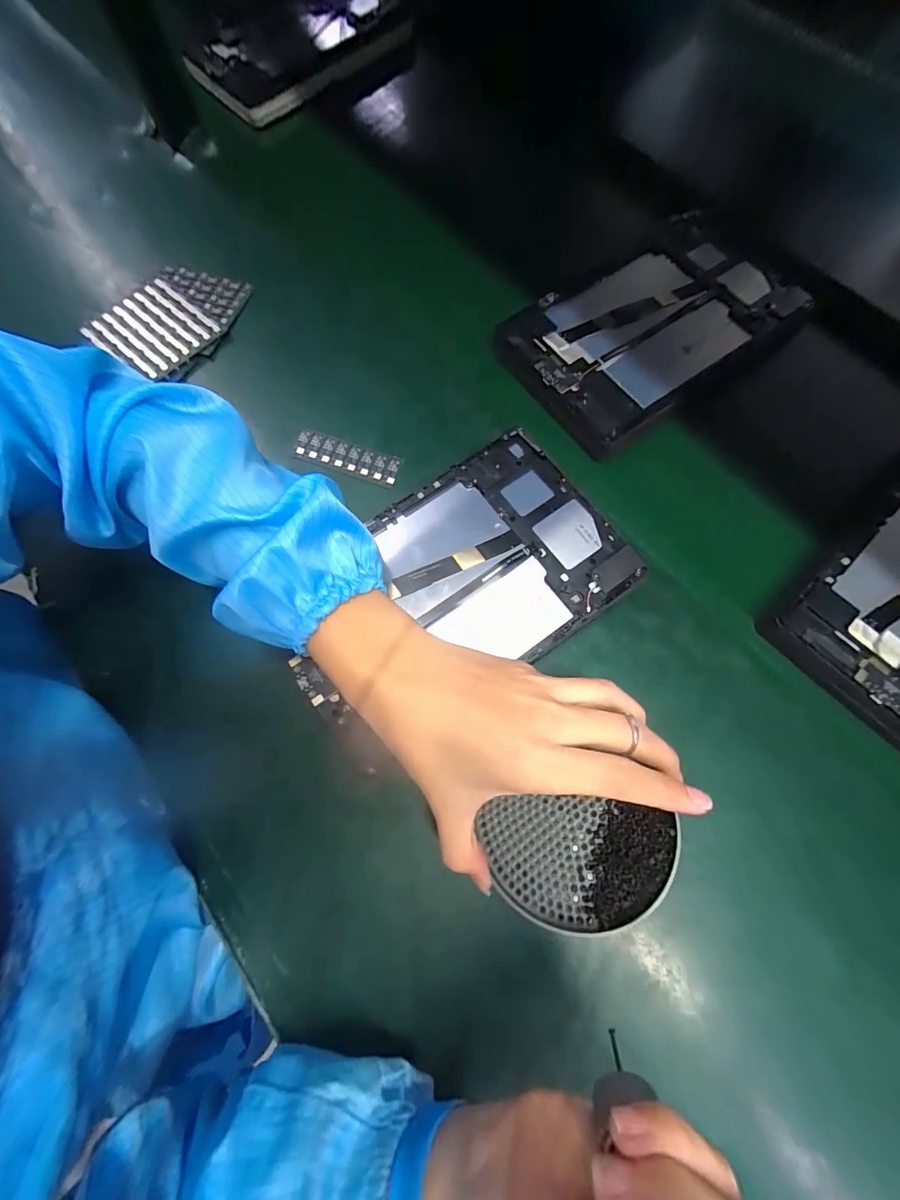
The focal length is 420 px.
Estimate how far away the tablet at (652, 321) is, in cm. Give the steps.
Edge pixels: (548, 412), (764, 265)
Real size: about 23.4 cm
Size in pixels = sqrt((764 - 548)^2 + (412 - 265)^2) = 261 px
Depth = focal length * real size / size in pixels = 420 * 23.4 / 261 = 37.7 cm
